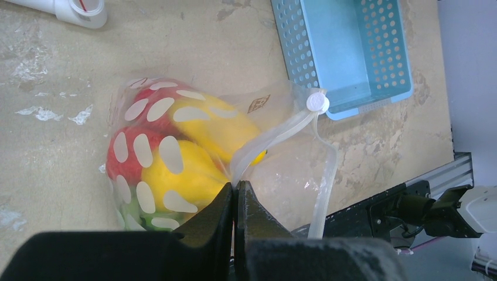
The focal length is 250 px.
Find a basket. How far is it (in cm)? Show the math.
Location: (342, 39)
Endpoints: (285, 63), (405, 43)
Span in pixels = √((405 − 285)² + (63 − 43)²) = 122 px
Real span ≈ 21.6 cm
Distance from the camera = focal length × real span ÷ span in pixels = 250 × 21.6 ÷ 122 = 44.3 cm
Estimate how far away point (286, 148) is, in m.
0.434
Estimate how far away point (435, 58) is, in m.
0.615
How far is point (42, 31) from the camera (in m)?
0.293
